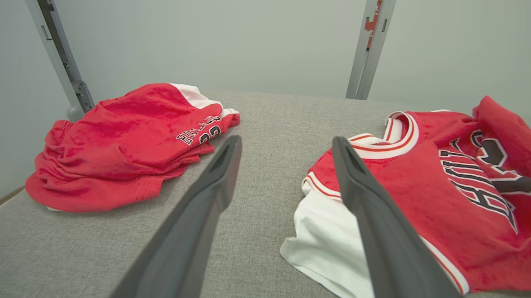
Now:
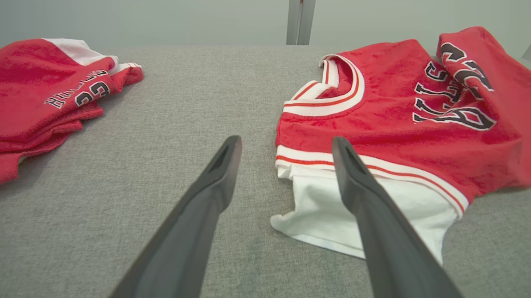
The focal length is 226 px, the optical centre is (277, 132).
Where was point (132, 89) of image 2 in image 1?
[232, 131]
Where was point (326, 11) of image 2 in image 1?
[389, 67]
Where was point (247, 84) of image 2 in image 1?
[325, 138]
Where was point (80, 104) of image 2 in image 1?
[201, 142]
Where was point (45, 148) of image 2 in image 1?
[173, 174]
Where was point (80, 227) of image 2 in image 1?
hidden
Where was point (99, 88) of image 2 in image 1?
[215, 131]
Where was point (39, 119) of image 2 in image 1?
[175, 152]
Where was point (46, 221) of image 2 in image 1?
hidden
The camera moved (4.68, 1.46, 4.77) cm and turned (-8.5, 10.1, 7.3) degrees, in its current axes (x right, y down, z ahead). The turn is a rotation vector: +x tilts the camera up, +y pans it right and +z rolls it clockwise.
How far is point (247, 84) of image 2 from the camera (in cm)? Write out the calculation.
Match in image 1: (325, 138)
Lens distortion: small
Without the rotation = (325, 138) rotated by (8.5, -10.1, -7.3) degrees = (283, 101)
Disparity in x = 283 - 247 = 36 px
Pixels from centre = 283 - 277 = 6 px
Depth = (focal length * move right - pixels from centre * move ahead) / disparity = (226 * 4.68 - 6 * 4.77) / 36 = (1057.68 - 28.62) / 36 = 1029.06 / 36 = 28.6 cm
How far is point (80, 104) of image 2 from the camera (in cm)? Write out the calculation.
Match in image 1: (201, 142)
Lens distortion: too large to triangulate
Estimated depth: about 20.5 cm
